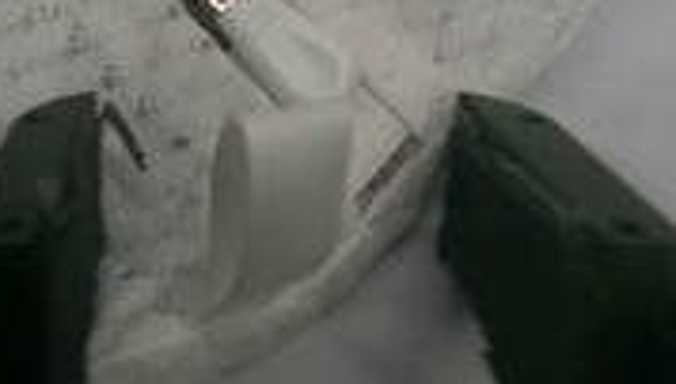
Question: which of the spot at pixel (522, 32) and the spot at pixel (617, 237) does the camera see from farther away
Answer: spot at pixel (522, 32)

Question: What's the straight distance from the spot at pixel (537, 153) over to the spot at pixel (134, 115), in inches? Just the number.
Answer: 1.8

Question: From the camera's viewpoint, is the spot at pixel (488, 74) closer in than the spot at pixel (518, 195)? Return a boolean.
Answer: false

